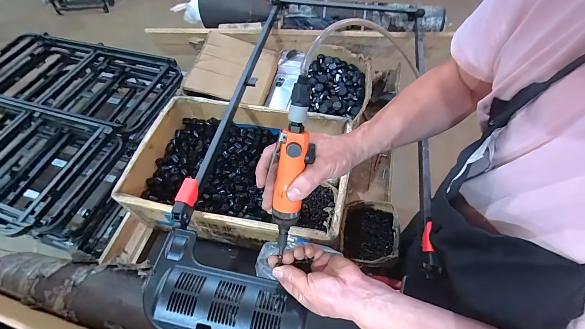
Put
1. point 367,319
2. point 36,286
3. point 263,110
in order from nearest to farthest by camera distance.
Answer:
point 367,319, point 36,286, point 263,110

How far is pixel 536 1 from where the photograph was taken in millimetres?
266

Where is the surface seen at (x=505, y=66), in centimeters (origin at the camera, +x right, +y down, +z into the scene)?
(21.8, -10.0, 30.0)

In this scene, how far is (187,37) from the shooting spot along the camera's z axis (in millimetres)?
1064

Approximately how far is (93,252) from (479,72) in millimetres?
1544

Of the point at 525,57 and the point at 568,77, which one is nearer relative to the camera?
the point at 568,77

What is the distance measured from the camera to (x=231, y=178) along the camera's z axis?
32.19 inches

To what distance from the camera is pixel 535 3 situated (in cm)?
26.7

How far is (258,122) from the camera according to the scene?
2.837ft

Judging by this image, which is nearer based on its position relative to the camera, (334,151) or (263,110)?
(334,151)

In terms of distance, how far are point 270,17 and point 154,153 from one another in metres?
0.584

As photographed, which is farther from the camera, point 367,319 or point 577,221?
point 367,319

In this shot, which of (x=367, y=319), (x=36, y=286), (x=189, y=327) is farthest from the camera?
(x=36, y=286)

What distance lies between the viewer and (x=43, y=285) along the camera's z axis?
1.814 feet

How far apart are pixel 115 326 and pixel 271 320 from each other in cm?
29.3

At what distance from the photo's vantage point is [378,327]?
38.4cm

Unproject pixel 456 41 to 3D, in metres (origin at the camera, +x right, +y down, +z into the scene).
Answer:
(0.226, -0.169, 0.402)

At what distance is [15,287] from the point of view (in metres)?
0.558

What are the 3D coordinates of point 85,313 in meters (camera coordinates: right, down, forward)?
(-0.376, 0.270, 0.531)

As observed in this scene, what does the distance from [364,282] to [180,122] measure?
714 mm

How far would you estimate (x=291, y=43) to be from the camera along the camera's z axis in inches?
40.03

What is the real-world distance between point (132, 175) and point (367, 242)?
0.619 metres

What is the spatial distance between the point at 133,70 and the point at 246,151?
140.3 cm
